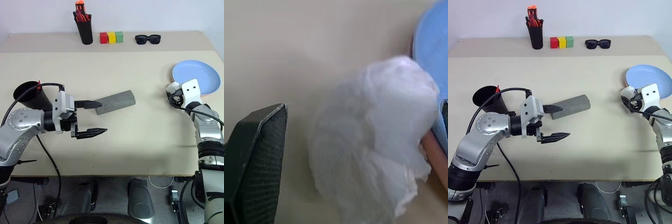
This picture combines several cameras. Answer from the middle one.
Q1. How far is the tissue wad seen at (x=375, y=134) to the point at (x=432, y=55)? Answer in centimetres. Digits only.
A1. 11.5

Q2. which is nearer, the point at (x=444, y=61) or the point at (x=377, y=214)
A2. point at (x=377, y=214)

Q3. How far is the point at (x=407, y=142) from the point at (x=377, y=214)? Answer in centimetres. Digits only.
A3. 2.3

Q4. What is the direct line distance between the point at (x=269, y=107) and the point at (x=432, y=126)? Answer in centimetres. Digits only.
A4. 5.8

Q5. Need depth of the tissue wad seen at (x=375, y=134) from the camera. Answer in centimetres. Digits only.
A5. 9.4

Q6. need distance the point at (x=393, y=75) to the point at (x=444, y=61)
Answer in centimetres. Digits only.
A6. 10.6

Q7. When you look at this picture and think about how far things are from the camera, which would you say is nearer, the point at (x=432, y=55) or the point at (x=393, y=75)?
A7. point at (x=393, y=75)

